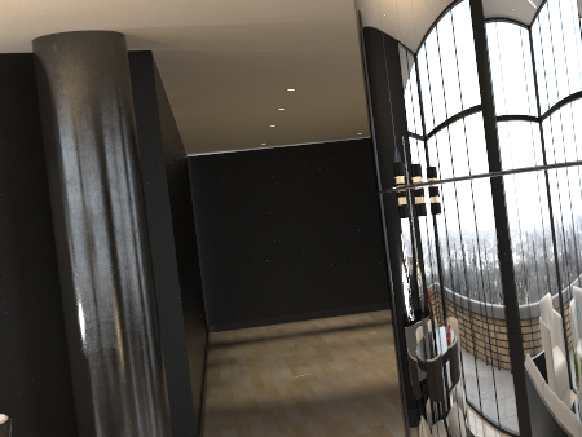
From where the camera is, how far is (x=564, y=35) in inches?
82.3

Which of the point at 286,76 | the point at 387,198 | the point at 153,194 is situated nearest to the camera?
the point at 387,198

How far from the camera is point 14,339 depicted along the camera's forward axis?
734 centimetres

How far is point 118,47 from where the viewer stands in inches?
278

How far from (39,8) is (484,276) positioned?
452 cm

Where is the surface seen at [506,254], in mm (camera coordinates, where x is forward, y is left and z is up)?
(2163, -413, -68)

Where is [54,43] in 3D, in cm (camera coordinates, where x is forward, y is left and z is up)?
(695, 137, 103)

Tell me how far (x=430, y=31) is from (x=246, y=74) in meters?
7.29

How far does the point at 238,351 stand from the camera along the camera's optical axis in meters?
14.5

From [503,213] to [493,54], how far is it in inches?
12.0

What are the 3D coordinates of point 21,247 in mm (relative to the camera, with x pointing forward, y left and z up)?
(7394, 1666, -182)

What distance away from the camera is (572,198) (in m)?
2.09

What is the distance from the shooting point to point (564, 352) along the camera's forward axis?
2.11 m

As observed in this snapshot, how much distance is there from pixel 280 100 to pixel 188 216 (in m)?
2.25

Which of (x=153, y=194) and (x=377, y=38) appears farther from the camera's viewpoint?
(x=153, y=194)

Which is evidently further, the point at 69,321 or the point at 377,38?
the point at 69,321

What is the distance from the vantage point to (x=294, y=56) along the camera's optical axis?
28.7ft

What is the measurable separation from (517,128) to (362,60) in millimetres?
574

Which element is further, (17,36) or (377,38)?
(17,36)

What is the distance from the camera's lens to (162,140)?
25.7 ft

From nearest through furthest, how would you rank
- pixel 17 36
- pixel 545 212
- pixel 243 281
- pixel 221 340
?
pixel 545 212 < pixel 17 36 < pixel 221 340 < pixel 243 281

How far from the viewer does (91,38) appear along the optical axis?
6948mm

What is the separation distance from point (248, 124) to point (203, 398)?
4876 millimetres
